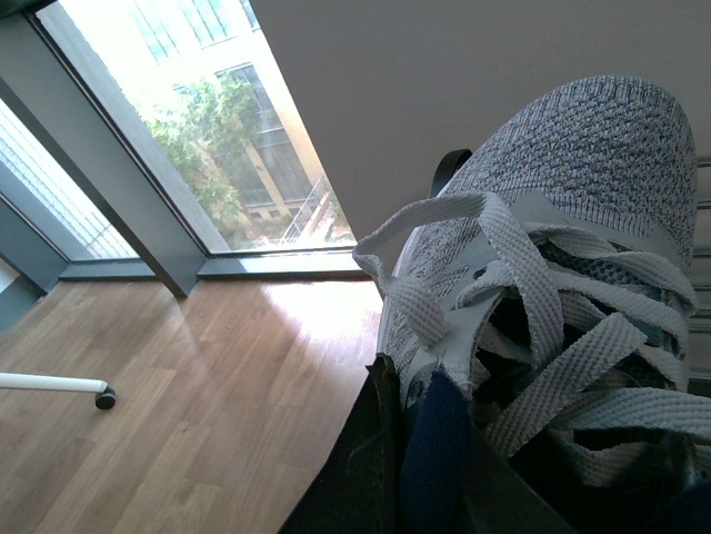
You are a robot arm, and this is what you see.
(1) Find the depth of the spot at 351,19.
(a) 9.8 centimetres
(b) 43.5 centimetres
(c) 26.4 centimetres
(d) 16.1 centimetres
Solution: b
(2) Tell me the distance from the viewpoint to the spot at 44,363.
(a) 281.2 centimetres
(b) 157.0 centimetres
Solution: b
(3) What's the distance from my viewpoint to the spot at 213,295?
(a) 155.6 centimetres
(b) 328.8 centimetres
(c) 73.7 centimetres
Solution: a
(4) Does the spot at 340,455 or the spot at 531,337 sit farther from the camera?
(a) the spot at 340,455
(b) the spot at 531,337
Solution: b
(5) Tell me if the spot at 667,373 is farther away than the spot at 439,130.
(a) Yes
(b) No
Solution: b
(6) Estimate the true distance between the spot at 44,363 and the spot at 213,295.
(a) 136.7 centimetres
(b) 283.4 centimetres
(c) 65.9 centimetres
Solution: c
